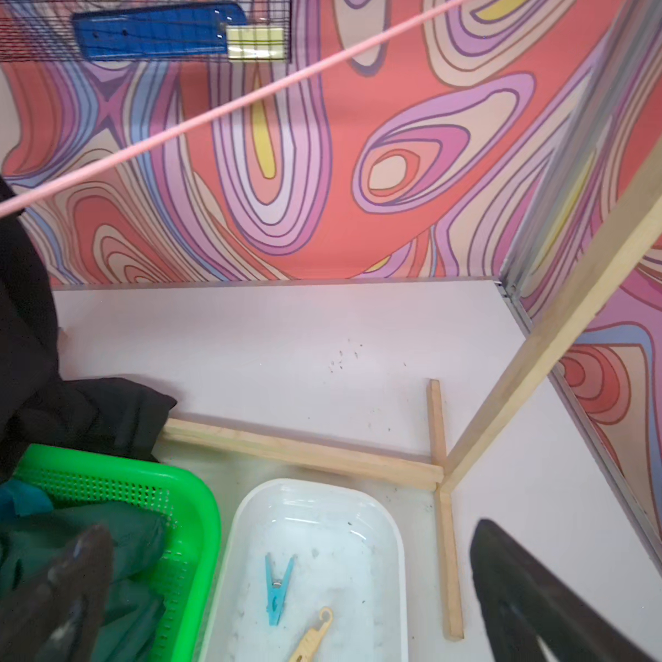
[INFO] left or right from the jaws to the blue clothespin at <277, 587>: left
[INFO] TCP centering move for the yellow clothespin at <310, 642> (cm; count left and up as positive): [-1.3, -29.8]
[INFO] the blue clothespin at <277, 587> vertical misalignment, end effector frame (cm; positive means up): -30.5
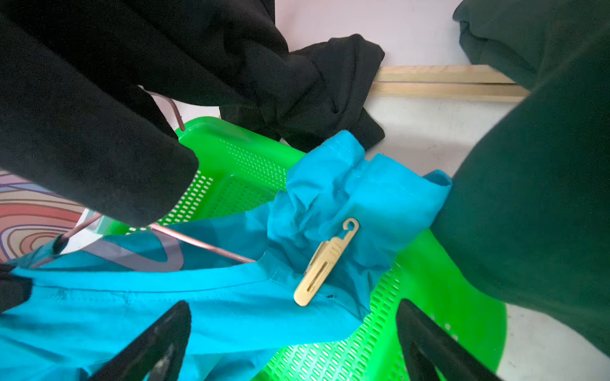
[INFO] left or right from the jaws to the green basket at <251, 154>: left
[INFO] the green basket at <251, 154> vertical misalignment, end effector frame (cm; positive means up): 0.6
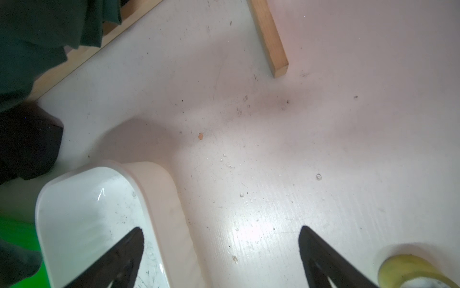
[INFO] left or right from the jaws to the white bin at <109, 197>: left
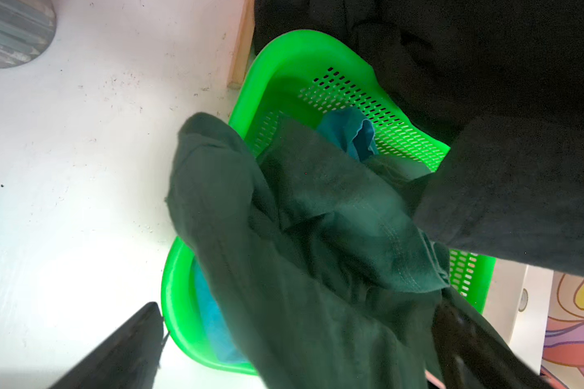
[INFO] left or right from the jaws to the green basket at <308, 76>: right
